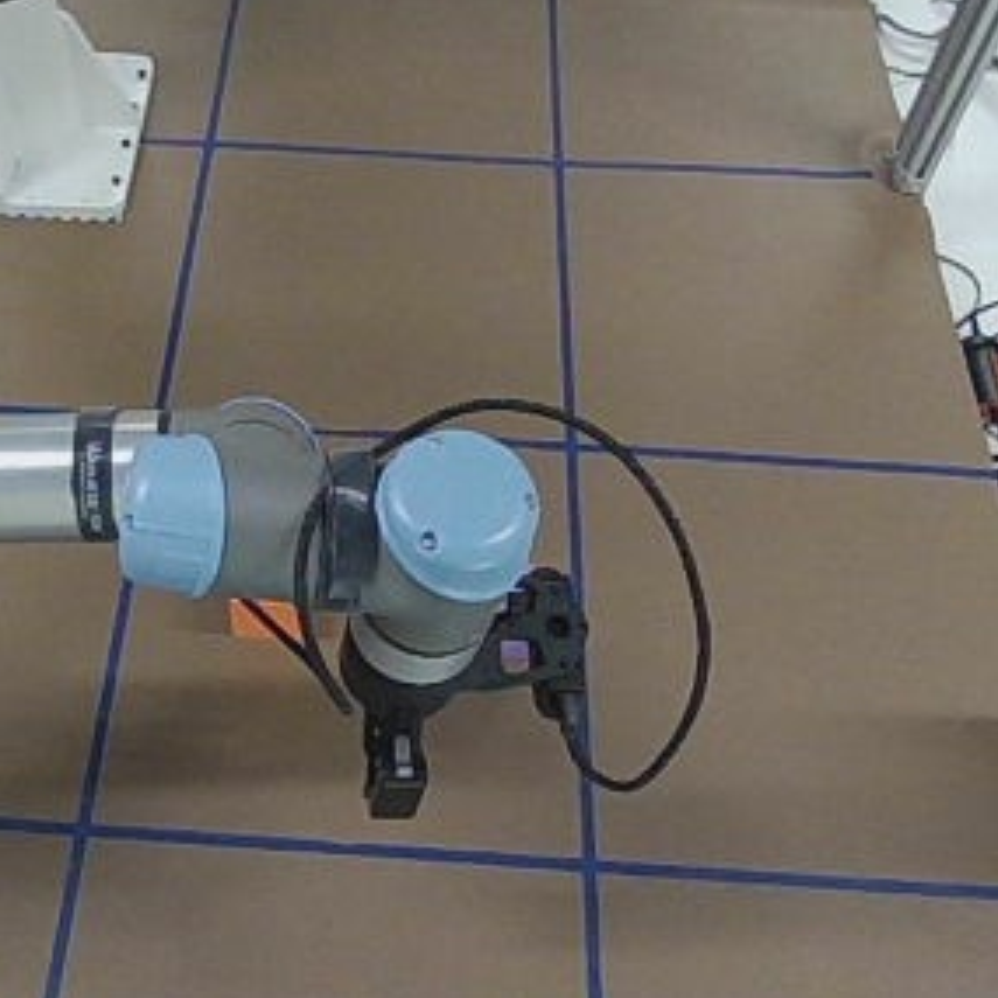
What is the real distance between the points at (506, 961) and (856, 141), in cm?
101.9
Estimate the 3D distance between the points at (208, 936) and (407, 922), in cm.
15.1
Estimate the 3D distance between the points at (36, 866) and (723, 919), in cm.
52.7
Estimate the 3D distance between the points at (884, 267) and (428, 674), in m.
0.922
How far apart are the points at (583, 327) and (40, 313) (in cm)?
55.6
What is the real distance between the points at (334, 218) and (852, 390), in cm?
56.2
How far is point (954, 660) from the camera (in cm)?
110.5
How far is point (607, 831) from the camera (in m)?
1.019
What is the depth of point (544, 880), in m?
0.997
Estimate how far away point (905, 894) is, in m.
0.991
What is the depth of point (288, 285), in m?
1.350
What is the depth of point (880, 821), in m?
1.026
